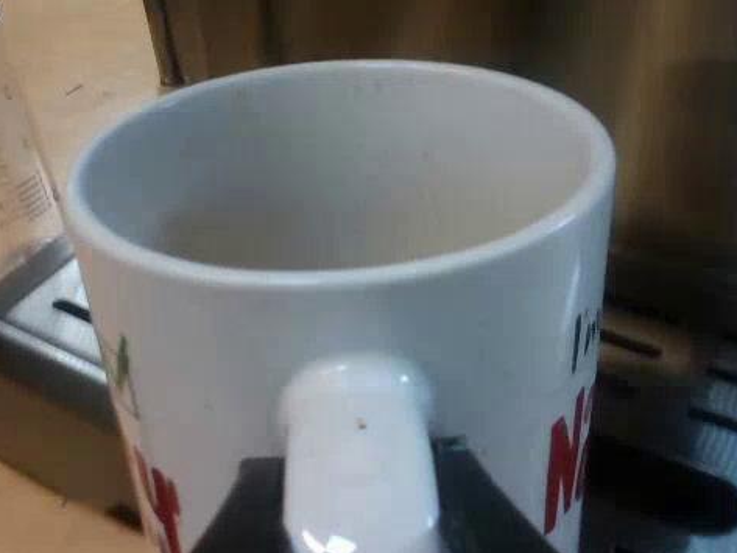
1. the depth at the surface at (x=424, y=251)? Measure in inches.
7.0 in.
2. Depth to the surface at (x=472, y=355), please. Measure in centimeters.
11.8 cm.
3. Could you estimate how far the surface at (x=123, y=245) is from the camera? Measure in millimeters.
119 mm.
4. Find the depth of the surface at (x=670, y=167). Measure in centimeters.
26.3 cm.
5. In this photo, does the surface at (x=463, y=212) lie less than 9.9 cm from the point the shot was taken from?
No.
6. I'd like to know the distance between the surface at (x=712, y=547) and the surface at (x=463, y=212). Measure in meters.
0.103 m.
